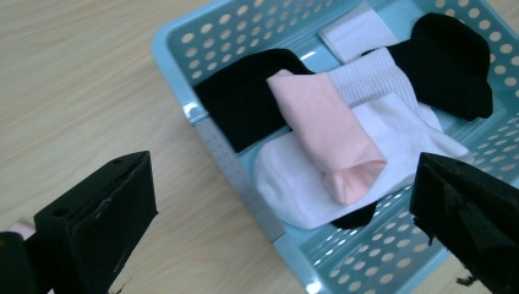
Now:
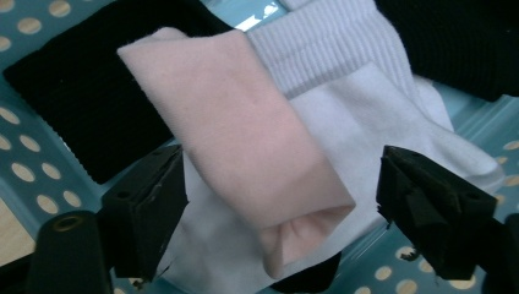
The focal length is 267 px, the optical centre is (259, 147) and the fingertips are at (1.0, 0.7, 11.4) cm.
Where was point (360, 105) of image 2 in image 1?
[387, 115]
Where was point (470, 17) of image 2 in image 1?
[451, 70]
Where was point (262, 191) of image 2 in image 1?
[338, 150]
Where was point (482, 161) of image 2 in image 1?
[459, 148]
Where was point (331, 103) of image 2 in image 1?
[370, 113]
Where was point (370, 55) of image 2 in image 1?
[392, 88]
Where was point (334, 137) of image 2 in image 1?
[372, 132]
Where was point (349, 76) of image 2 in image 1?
[380, 98]
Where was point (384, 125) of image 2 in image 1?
[401, 126]
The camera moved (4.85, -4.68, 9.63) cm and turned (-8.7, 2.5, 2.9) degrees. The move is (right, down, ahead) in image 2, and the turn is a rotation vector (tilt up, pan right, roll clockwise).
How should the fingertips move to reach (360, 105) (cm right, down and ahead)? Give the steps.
Match in image 1: (387, 115)
Lens distortion: small
Without the rotation = (387, 115) rotated by (8.7, -2.5, -2.9) degrees = (374, 68)
Shift in y = 68 - 105 = -37 px
Pixels from centre = 68 - 147 = -79 px
Depth = (focal length * move down - pixels from centre * move ahead) / shift = (267 * (-4.68) - (-79) * 9.63) / (-37) = (-1249.56 - (-760.77)) / (-37) = -488.79 / (-37) = 13.2 cm
Right of the camera = (x - centre x) * depth / focal length = (360 - 259) * 13.2 / 267 = 5.0 cm
Down from the camera = (y - centre y) * depth / focal length = (105 - 147) * 13.2 / 267 = -2.1 cm
Offset = (right, down, depth) - fingertips = (5.0, -2.1, 13.2) - (1.0, 0.7, 11.4) = (4.0, -2.8, 1.8) cm
Would closing now pinch that exact spot? no
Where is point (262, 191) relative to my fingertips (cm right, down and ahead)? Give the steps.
Match in image 1: (338, 150)
Lens distortion: small
Without the rotation = (338, 150) rotated by (8.7, -2.5, -2.9) degrees = (325, 106)
Shift in y = 106 - 191 = -85 px
Pixels from centre = 106 - 147 = -41 px
Depth = (focal length * move down - pixels from centre * move ahead) / shift = (267 * (-4.68) - (-41) * 9.63) / (-85) = (-1249.56 - (-394.83)) / (-85) = -854.73 / (-85) = 10.1 cm
Right of the camera = (x - centre x) * depth / focal length = (262 - 259) * 10.1 / 267 = 0.1 cm
Down from the camera = (y - centre y) * depth / focal length = (191 - 147) * 10.1 / 267 = 1.7 cm
Offset = (right, down, depth) - fingertips = (0.1, 1.7, 10.1) - (1.0, 0.7, 11.4) = (-0.9, 1.0, -1.3) cm
Would closing now pinch that exact spot? yes
